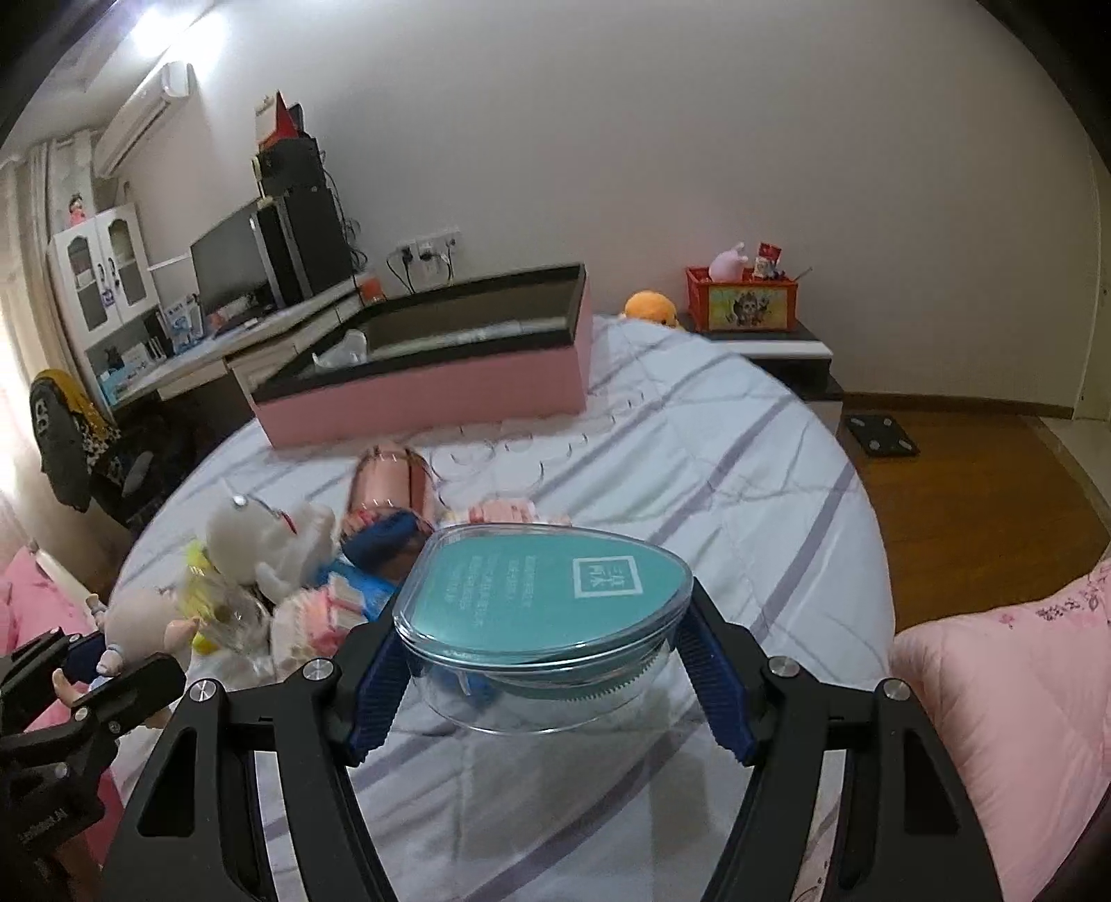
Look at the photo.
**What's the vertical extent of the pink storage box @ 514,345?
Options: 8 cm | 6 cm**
6 cm

